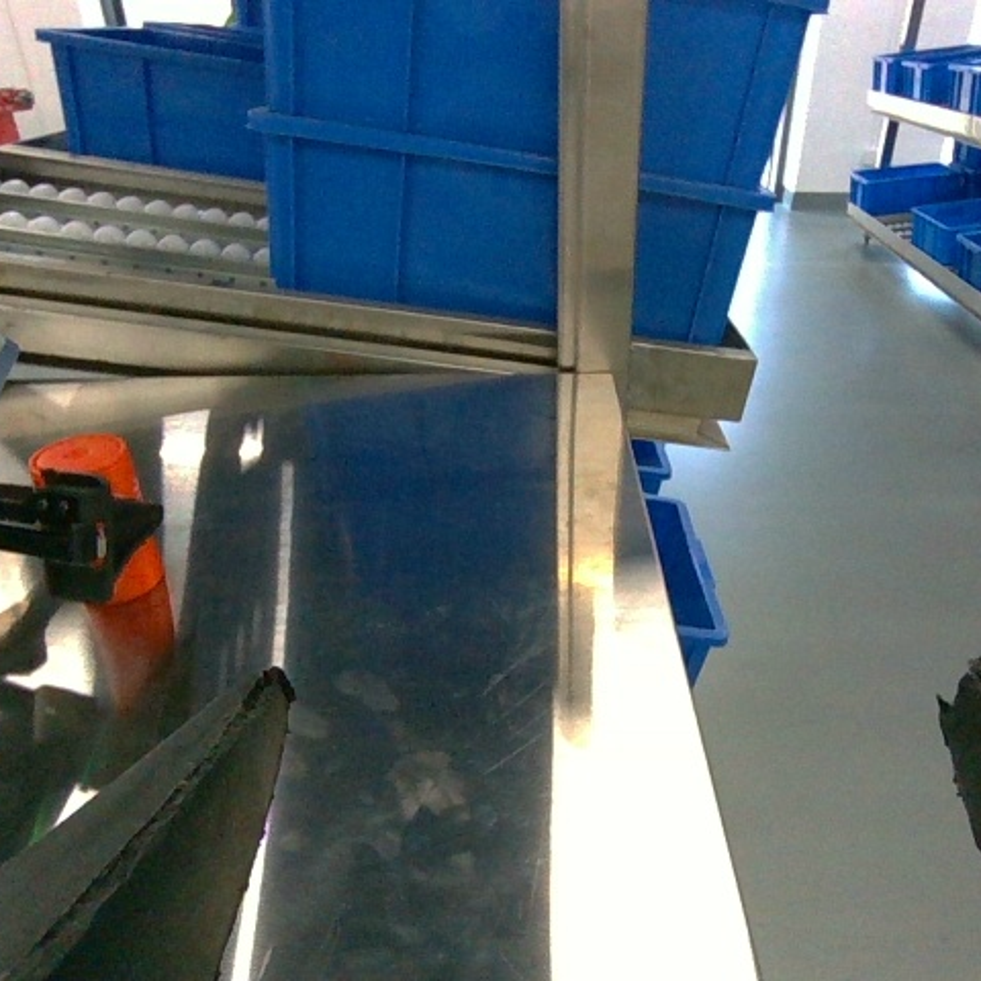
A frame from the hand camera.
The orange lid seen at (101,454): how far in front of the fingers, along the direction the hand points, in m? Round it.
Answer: 0.30
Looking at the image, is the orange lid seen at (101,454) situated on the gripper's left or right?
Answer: left
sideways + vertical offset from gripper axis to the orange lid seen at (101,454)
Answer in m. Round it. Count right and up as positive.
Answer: (-0.24, -0.12)
